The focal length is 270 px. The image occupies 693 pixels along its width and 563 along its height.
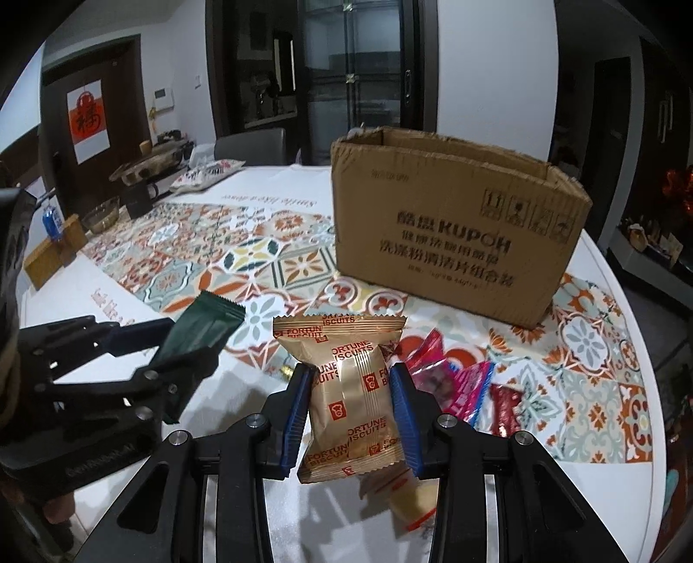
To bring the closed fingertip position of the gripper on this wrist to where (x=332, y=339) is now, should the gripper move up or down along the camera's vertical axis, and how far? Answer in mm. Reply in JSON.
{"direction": "up", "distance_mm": 19}

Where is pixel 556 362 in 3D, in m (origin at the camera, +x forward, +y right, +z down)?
(0.203, 0.205, 0.064)

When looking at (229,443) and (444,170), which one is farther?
(444,170)

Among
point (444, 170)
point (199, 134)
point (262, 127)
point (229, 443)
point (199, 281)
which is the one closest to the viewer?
point (229, 443)

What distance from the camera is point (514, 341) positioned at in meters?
0.23

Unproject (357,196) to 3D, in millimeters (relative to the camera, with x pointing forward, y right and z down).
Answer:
(227, 6, -91)

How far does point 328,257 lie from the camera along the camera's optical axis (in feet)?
1.11

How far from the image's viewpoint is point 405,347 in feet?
0.76

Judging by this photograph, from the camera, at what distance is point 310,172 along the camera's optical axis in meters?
0.65

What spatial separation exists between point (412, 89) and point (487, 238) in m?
1.34

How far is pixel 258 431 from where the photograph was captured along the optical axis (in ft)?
0.23

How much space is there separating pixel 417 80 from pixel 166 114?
198.2 centimetres

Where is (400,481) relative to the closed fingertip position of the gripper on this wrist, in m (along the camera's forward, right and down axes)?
(0.016, 0.032, 0.085)

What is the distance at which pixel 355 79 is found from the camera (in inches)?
43.61

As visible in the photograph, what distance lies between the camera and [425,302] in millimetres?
272

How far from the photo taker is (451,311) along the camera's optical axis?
261mm

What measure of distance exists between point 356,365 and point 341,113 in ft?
5.32

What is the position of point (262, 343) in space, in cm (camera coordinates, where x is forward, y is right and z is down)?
(24.0, -8.3, 4.2)

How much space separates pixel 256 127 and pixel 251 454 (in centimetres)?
244.6

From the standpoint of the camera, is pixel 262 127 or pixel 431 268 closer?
pixel 431 268

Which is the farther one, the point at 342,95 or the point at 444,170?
the point at 342,95

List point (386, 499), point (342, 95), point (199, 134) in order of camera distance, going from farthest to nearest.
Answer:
point (199, 134), point (342, 95), point (386, 499)

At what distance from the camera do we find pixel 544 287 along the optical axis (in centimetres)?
19.6

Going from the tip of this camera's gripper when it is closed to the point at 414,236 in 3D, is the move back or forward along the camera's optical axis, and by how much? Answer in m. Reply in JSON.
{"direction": "forward", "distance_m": 0.100}

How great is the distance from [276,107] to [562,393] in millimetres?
3523

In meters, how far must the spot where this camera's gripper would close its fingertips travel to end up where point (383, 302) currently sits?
0.15

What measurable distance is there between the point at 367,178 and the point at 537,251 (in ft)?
0.51
